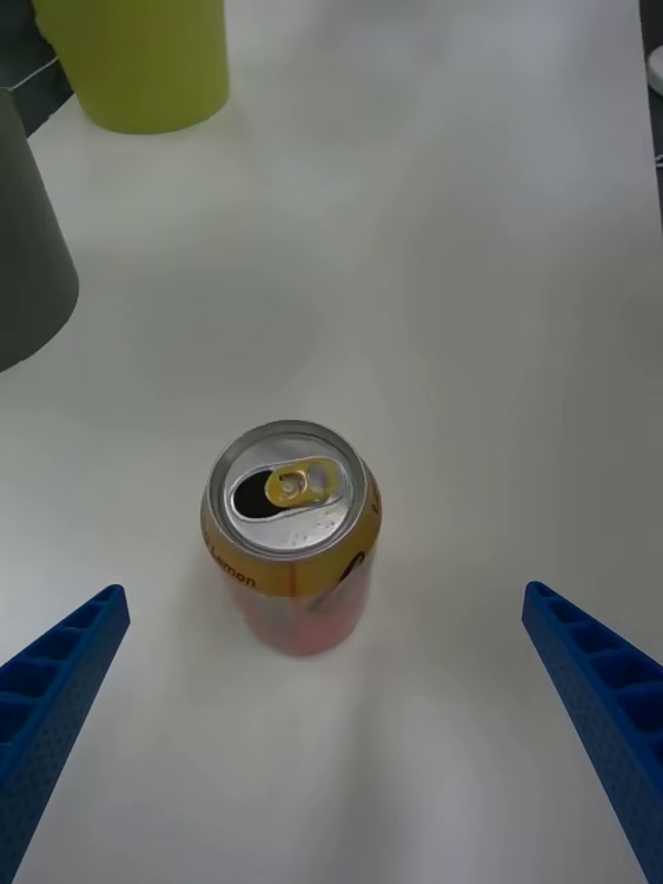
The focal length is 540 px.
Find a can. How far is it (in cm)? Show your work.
Pixel: (296, 529)
Opposite edges: (224, 573), (379, 493)
Size in the image = √((379 − 224)² + (573 − 493)²) = 174 px
Physical size ≈ 6.0 cm
Distance = focal length × physical size / size in the image = 540 × 6.0 / 174 = 18.6 cm
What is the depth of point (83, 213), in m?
0.476
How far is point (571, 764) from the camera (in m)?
0.248
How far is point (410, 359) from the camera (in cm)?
38.1
